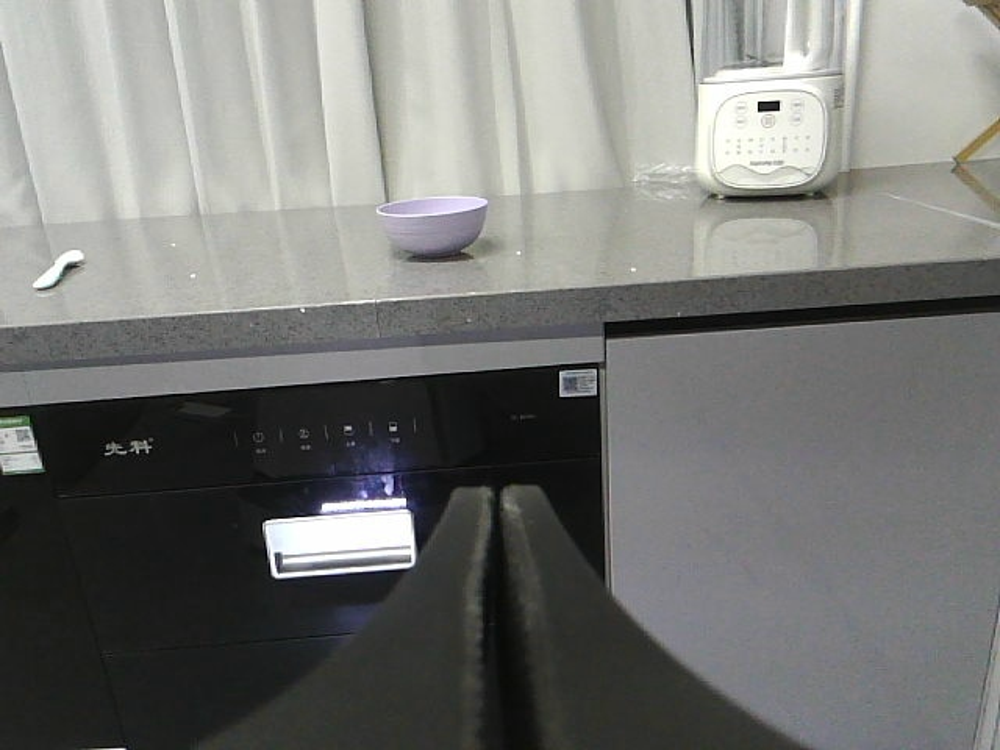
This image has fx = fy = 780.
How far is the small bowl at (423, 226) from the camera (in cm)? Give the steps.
True span ≈ 11.5 cm
Edge pixels: (382, 226), (482, 226)
Span in pixels = 482 - 382 = 100 px
Distance from the camera = focal length * true span / span in pixels = 780 * 11.5 / 100 = 89.7 cm
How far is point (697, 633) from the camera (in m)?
0.927
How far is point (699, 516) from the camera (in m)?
0.870
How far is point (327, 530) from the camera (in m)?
0.865
